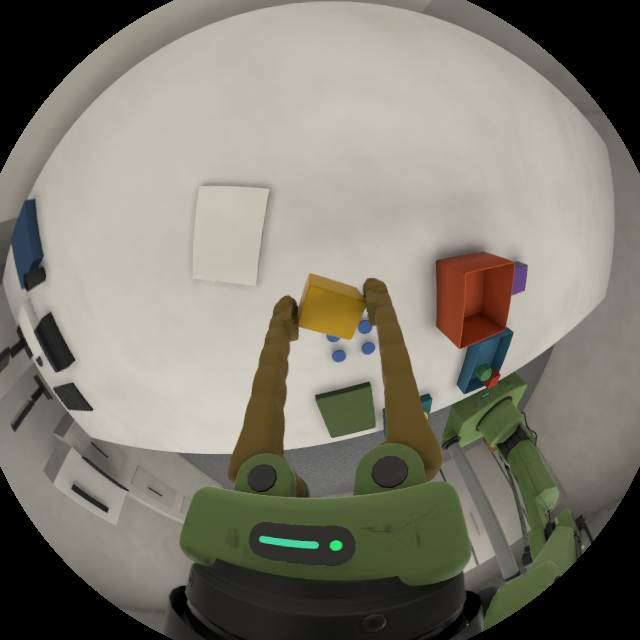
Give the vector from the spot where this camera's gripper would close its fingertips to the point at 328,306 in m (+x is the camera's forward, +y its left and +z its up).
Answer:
(-0.028, 0.003, -0.006)

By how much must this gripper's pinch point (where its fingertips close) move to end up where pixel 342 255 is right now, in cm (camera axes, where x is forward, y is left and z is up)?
(16.1, -2.8, 9.0)

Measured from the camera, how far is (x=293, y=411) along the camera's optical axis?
1.611 ft

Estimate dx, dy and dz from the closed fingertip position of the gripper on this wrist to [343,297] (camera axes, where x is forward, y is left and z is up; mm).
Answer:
(-31, -7, 0)

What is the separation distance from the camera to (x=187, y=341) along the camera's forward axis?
381 millimetres

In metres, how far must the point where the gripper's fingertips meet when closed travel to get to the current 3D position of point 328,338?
0.221

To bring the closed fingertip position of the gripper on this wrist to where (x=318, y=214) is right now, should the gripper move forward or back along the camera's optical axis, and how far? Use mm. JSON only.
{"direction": "forward", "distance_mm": 129}

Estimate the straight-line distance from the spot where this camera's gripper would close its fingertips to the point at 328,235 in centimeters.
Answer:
18.8

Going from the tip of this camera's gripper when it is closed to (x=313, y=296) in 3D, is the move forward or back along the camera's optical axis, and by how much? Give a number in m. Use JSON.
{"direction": "back", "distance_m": 0.032}

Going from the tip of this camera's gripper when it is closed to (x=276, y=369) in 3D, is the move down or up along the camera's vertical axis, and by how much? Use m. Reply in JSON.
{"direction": "down", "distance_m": 0.039}

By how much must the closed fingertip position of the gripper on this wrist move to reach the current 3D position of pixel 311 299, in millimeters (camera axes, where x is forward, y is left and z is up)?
(-31, 14, -1)

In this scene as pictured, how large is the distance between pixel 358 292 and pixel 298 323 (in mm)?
52

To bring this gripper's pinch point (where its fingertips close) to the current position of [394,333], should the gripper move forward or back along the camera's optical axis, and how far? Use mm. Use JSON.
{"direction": "back", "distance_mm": 74}

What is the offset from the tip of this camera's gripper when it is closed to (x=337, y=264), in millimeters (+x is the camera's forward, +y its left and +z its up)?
(168, -20, 76)

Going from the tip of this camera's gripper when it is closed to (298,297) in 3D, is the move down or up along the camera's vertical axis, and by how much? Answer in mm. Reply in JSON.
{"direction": "up", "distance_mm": 24}

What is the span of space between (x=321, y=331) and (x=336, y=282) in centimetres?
4.2

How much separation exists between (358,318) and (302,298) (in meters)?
0.045

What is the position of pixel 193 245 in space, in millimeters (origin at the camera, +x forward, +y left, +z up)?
(294, 210, 124)

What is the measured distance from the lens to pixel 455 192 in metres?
0.288

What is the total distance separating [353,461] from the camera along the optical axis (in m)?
2.074
